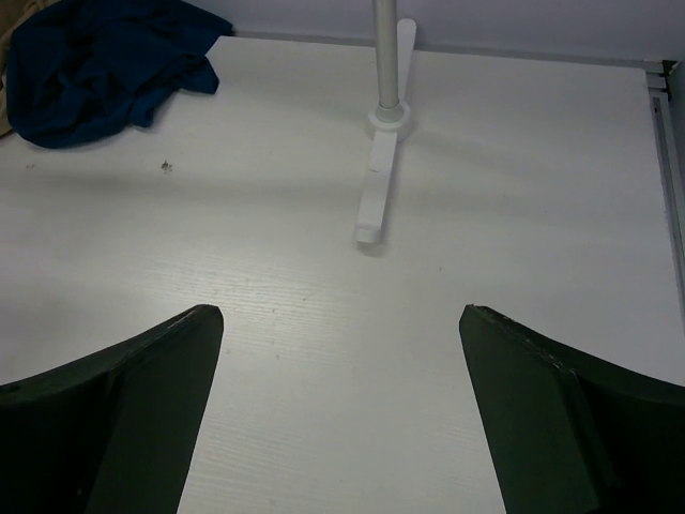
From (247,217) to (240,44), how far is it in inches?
12.69

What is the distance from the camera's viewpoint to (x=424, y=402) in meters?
0.41

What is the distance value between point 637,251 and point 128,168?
63.2 centimetres

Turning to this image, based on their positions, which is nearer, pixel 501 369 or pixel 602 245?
pixel 501 369

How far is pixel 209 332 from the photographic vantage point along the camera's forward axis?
139 mm

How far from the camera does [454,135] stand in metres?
0.55

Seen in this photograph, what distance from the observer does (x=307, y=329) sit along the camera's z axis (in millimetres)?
449

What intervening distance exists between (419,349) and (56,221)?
1.570ft

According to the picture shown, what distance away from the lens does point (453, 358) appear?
0.42m

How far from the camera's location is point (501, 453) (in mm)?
113

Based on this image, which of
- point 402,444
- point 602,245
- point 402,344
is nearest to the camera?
point 402,444

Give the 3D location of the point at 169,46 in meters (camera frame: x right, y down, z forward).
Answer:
(-0.249, -0.307, 0.615)

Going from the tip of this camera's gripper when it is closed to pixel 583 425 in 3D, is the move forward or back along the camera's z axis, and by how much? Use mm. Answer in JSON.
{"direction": "back", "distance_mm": 75}

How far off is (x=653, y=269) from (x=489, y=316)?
0.44 m

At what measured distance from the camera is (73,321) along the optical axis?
0.47 meters

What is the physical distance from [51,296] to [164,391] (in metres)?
0.48

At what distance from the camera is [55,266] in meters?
0.51

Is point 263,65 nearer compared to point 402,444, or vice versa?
point 402,444

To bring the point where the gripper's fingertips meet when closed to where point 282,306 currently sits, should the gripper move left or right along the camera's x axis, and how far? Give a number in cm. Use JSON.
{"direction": "left", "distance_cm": 6.2}

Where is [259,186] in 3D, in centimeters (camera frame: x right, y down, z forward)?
(-10.1, -8.7, 53.6)

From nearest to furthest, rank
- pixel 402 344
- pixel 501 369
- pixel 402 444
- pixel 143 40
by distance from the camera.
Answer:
pixel 501 369 < pixel 402 444 < pixel 402 344 < pixel 143 40

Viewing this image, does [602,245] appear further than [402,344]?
Yes

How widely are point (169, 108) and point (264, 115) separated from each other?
14.4cm

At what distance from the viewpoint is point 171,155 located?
0.57 metres

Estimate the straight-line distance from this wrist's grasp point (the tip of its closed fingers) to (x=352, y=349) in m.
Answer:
0.30

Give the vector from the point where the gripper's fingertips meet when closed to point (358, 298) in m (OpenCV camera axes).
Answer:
(0.021, 0.026, 0.312)

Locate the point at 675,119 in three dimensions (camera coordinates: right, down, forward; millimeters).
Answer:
(450, -181, 556)
